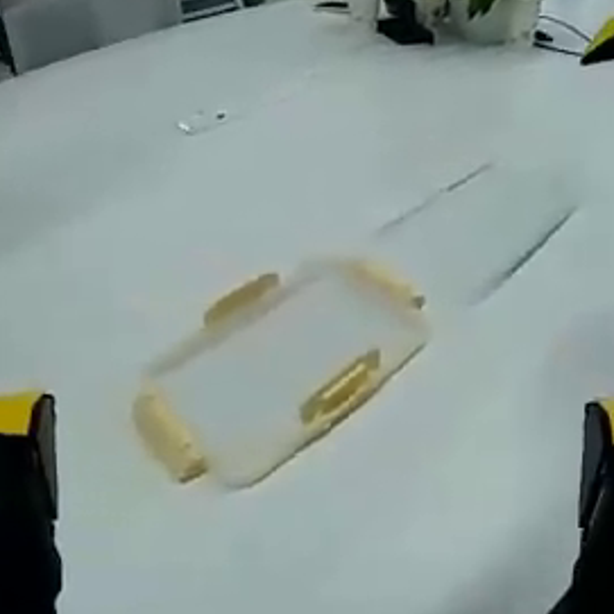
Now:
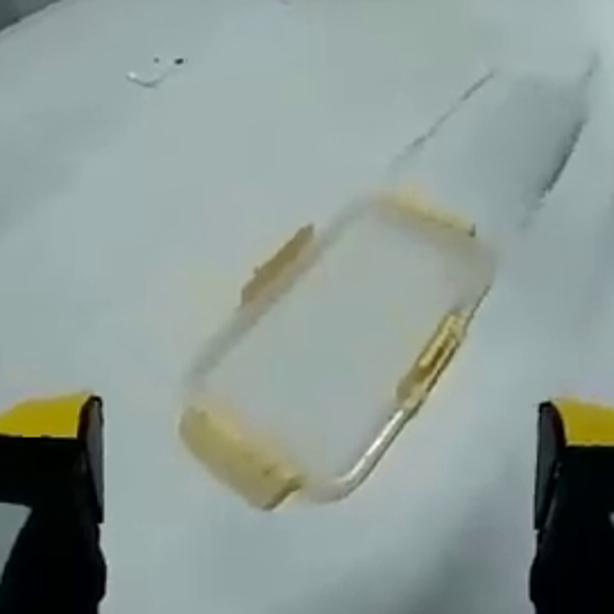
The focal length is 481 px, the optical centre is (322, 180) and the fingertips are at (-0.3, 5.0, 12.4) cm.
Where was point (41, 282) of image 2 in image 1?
[57, 281]
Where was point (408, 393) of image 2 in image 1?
[312, 417]
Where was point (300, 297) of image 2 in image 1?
[255, 329]
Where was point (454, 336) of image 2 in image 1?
[366, 382]
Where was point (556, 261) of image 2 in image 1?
[488, 342]
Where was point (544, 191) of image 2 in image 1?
[499, 280]
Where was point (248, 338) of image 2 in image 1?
[208, 354]
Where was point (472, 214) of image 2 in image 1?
[423, 289]
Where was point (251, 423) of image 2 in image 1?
[180, 412]
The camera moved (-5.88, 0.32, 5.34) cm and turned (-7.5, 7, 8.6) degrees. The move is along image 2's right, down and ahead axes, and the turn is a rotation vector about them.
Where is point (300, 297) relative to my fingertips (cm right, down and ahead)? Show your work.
Match in image 1: (255, 329)
Lens distortion: small
Without the rotation = (255, 329) rotated by (7.5, -7, -8.6) degrees = (216, 277)
Parallax in x = 216 − 300 = -84 px
Pixels from centre = 216 − 322 = -106 px
Depth = (focal length × move right − pixels from centre × move ahead) / parallax = (481 × (-5.88) − (-106) × 5.34) / (-84) = (-2828.28 − (-566.04)) / (-84) = -2262.24 / (-84) = 26.9 cm
Right of the camera ≈ -1.3 cm
Down from the camera ≈ 6.7 cm
From the fingertips = (right, down, depth) − fingertips = (-1.3, 6.7, 26.9) − (-0.3, 5.0, 12.4) = (-1.0, 1.7, 14.5) cm
Is that point where the fingertips would close? no
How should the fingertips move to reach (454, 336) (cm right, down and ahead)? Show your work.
Match in image 1: (366, 382)
Lens distortion: significant, but it mostly cancels in the depth
Without the rotation = (366, 382) rotated by (7.5, -7, -8.6) degrees = (330, 306)
Parallax in x = 330 − 454 = -124 px
Pixels from centre = 330 − 322 = 8 px
Depth = (focal length × move right − pixels from centre × move ahead) / parallax = (481 × (-5.88) − 8 × 5.34) / (-124) = (-2828.28 − 42.72) / (-124) = -2871 / (-124) = 23.2 cm
Right of the camera ≈ 6.7 cm
Down from the camera ≈ 8.0 cm
From the fingertips = (right, down, depth) − fingertips = (6.7, 8.0, 23.2) − (-0.3, 5.0, 12.4) = (7.0, 3.0, 10.8) cm
Is that point where the fingertips would close? no
